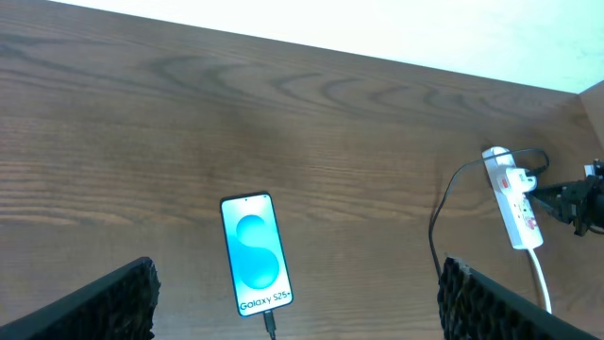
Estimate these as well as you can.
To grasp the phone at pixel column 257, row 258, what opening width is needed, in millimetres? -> Approximately 73 mm.
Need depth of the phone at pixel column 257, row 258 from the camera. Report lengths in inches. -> Estimated at 16.7 in.
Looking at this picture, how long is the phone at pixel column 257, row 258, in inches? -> I'd say 6.3 in.
